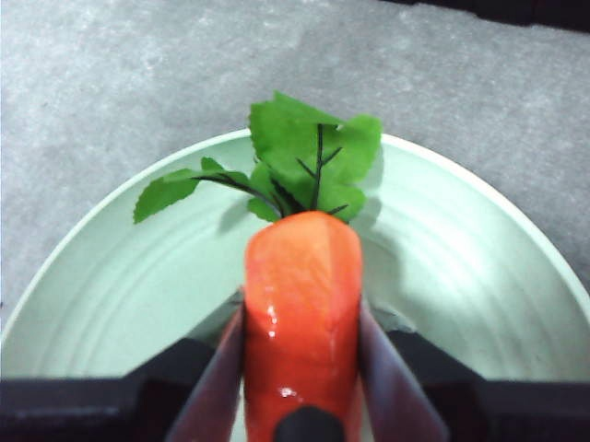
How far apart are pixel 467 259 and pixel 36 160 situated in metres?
0.23

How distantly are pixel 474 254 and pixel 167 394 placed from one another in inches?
4.17

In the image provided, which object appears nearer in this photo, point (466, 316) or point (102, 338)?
point (466, 316)

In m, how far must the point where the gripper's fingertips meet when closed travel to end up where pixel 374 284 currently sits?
0.03

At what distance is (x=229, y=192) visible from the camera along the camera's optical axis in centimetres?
18.6

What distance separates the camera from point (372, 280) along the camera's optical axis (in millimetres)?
153

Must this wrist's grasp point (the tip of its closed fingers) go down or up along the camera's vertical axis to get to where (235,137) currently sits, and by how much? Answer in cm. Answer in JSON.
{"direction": "up", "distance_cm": 5.6}

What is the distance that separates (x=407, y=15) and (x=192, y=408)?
201 mm

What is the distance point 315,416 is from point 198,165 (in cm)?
9.9

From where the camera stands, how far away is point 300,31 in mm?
222

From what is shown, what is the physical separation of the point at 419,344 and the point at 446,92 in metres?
0.12

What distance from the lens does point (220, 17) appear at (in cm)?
24.5

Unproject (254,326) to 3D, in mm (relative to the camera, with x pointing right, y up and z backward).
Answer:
(-13, -29, -112)

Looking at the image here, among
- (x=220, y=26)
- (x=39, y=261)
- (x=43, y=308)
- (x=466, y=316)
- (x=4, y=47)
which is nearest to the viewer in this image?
(x=466, y=316)

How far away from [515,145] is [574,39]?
2.32 inches

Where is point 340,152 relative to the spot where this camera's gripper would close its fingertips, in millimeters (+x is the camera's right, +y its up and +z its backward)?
(13, 48, -2)

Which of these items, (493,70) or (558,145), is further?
(493,70)

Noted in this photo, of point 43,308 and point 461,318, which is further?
point 43,308

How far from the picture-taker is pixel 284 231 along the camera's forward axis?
4.54 inches

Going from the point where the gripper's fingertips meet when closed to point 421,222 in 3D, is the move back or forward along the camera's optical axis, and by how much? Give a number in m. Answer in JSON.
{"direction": "forward", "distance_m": 0.020}

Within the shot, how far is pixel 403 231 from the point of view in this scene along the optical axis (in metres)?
0.16

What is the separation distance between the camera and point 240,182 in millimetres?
138

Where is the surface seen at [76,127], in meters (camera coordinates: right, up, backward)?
(-0.129, 0.052, -0.237)

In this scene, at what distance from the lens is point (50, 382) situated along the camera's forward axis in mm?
57

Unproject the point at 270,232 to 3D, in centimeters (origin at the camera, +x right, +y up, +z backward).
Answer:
(-0.9, -0.4, -11.7)

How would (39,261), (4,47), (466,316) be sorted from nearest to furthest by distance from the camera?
1. (466,316)
2. (39,261)
3. (4,47)

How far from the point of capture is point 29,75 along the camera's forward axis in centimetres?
27.3
